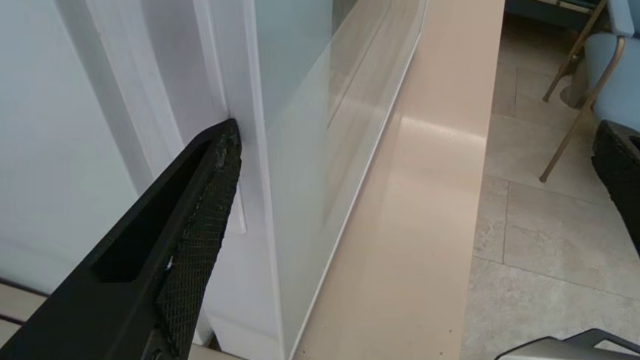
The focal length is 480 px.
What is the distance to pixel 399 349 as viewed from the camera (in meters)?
0.329

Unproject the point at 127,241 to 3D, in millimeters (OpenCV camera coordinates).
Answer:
(-34, 11, 92)

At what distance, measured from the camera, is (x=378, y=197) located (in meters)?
0.409

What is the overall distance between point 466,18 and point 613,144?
0.531m

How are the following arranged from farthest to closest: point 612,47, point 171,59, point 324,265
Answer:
point 612,47, point 324,265, point 171,59

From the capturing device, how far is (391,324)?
34.0 cm

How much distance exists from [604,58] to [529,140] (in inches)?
18.46

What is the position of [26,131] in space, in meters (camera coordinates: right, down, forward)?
(-0.091, -0.015, 0.163)

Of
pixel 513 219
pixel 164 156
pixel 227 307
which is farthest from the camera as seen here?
pixel 513 219

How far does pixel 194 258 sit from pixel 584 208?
1.685 meters

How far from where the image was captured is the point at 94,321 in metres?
0.076

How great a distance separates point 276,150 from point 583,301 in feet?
4.747

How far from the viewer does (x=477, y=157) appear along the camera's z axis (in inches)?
17.38

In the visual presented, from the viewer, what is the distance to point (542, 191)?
155.5cm

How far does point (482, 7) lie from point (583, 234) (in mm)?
1132

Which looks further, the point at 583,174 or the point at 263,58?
the point at 583,174

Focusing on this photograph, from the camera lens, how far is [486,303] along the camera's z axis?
1312 mm

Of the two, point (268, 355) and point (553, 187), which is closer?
point (268, 355)

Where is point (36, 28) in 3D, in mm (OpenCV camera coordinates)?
(-67, -37, 123)

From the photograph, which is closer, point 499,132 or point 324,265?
point 324,265

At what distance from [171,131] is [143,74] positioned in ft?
0.062

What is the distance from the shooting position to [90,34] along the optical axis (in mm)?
118

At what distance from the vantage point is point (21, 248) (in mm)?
262
